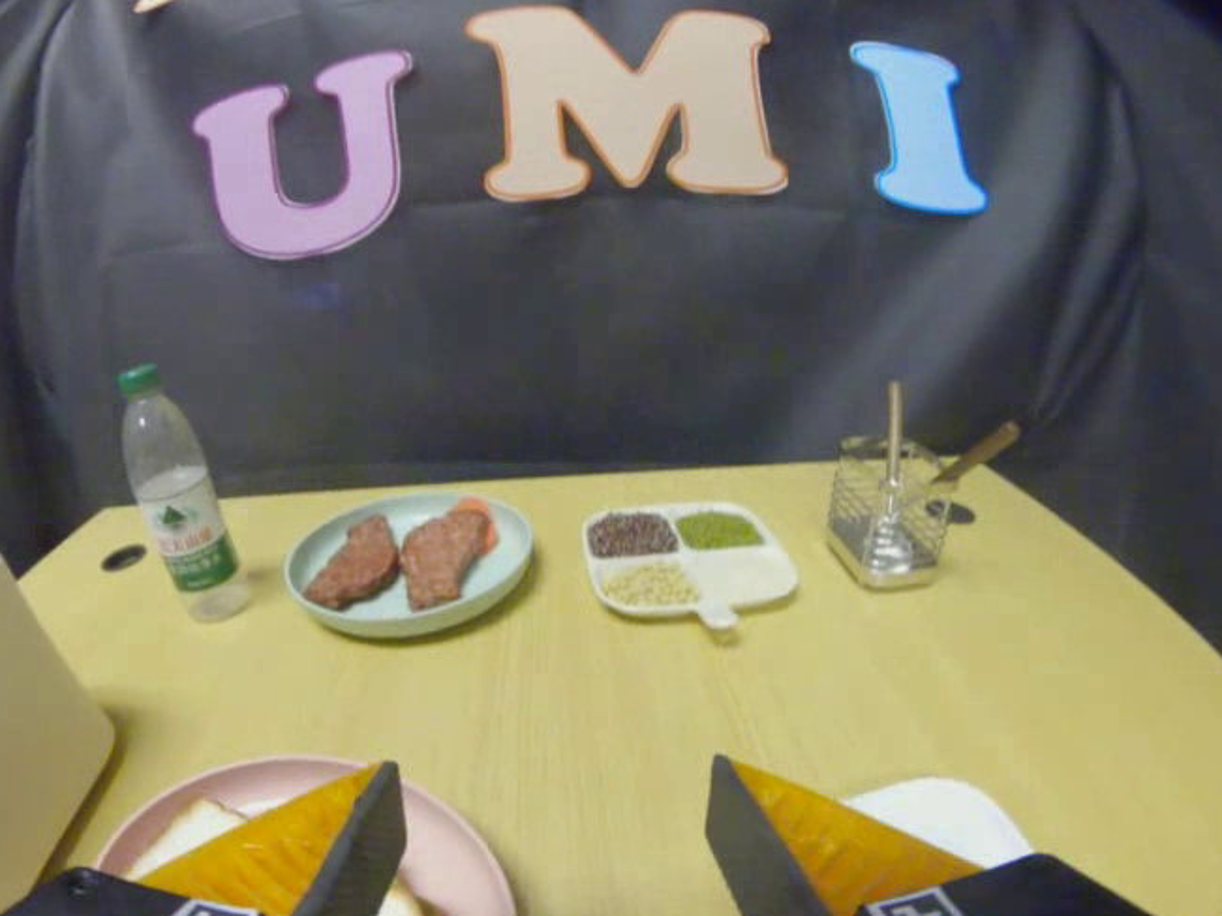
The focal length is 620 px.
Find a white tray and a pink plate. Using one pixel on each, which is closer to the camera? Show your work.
White tray: at (744, 577), depth ≈ 46.3 cm
Pink plate: at (451, 871), depth ≈ 23.9 cm
Comparison: 23.9 < 46.3
Closer to the camera: pink plate
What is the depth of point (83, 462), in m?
0.715
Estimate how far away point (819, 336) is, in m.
0.678
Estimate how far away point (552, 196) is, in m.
0.595
